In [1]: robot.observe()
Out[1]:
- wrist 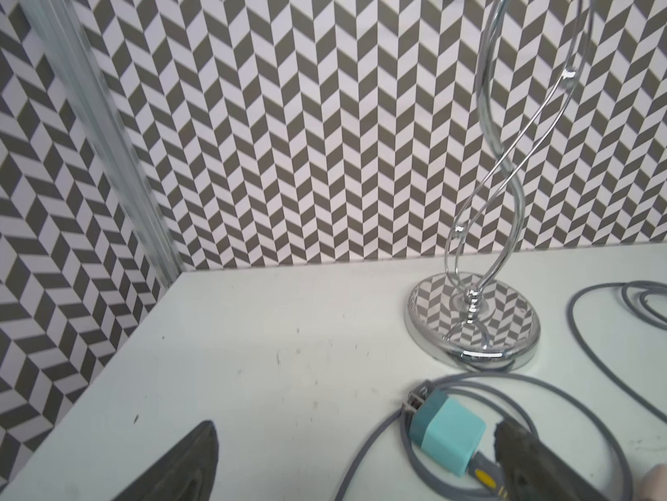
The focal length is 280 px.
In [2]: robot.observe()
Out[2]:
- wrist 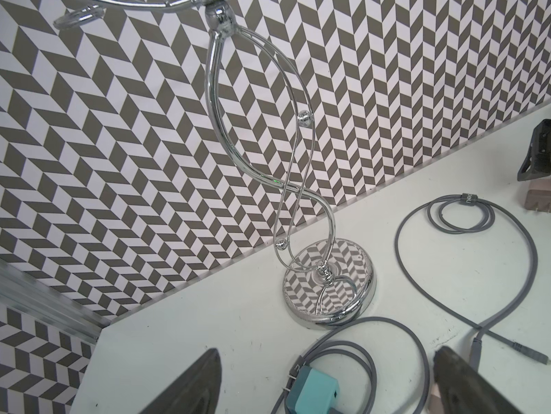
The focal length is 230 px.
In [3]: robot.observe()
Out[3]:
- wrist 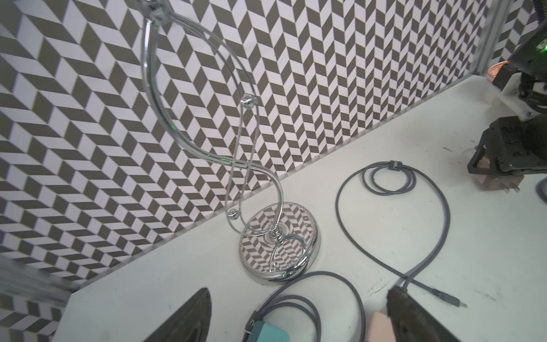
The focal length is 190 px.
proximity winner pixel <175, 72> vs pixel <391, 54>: pixel <175, 72>
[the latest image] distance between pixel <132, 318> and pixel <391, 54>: 0.703 metres
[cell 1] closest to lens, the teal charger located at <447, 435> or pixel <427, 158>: the teal charger located at <447, 435>
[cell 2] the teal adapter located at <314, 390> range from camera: 0.235 metres
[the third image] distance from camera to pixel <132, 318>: 0.328 metres
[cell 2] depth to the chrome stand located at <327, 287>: 0.325 metres
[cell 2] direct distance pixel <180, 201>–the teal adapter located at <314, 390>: 0.332 metres
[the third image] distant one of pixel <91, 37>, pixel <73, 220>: pixel <73, 220>
